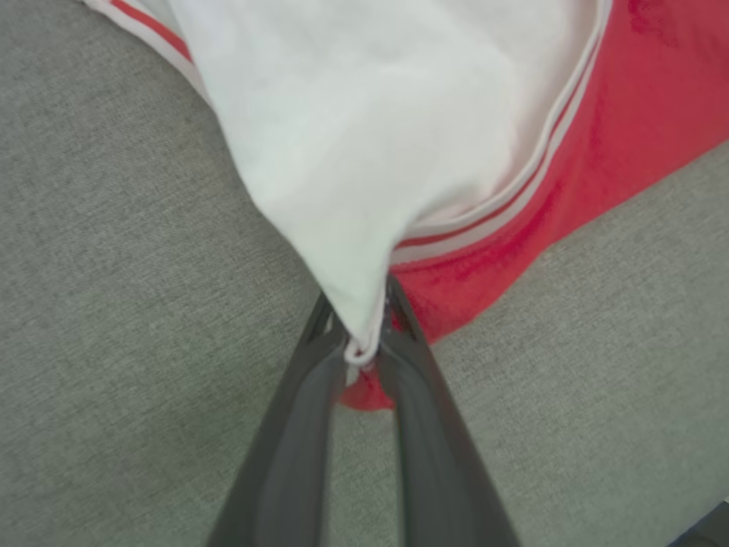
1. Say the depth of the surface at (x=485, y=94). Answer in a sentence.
The surface at (x=485, y=94) is at a depth of 116 mm.
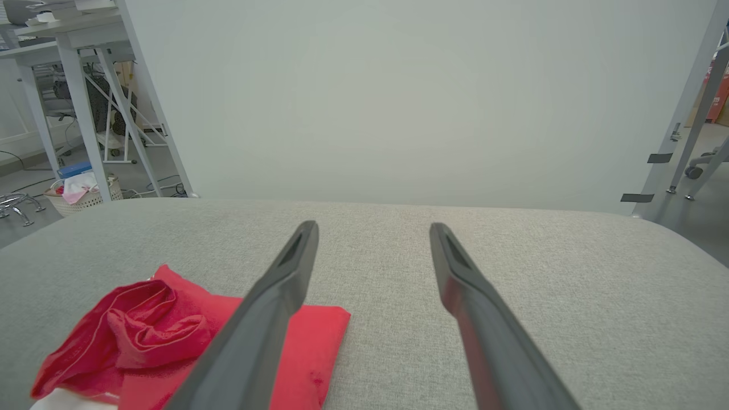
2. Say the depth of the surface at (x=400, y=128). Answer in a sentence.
The surface at (x=400, y=128) is at a depth of 635 mm.
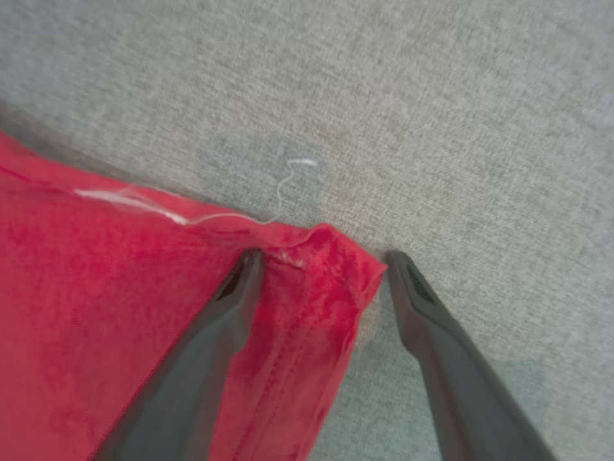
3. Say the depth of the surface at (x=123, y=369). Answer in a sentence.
The surface at (x=123, y=369) is at a depth of 95 mm.
